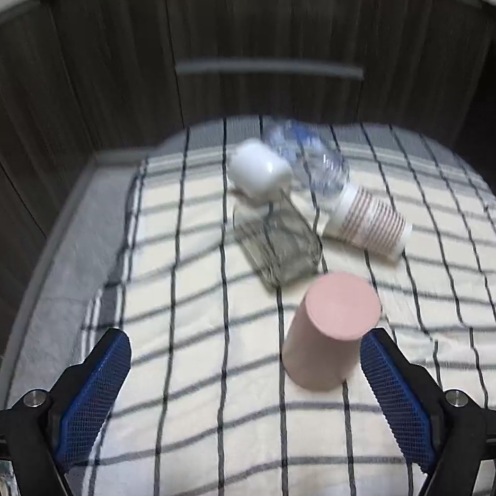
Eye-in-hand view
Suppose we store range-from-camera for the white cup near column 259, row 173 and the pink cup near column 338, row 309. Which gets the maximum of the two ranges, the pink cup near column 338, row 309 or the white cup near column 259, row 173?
The white cup.

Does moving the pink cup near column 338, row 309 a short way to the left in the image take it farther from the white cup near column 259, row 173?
No.

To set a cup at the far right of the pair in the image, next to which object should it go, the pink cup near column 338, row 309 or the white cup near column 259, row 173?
The pink cup.

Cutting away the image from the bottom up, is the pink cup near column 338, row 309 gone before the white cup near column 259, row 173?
Yes.

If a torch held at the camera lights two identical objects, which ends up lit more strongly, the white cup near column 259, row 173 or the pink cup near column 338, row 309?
The pink cup.

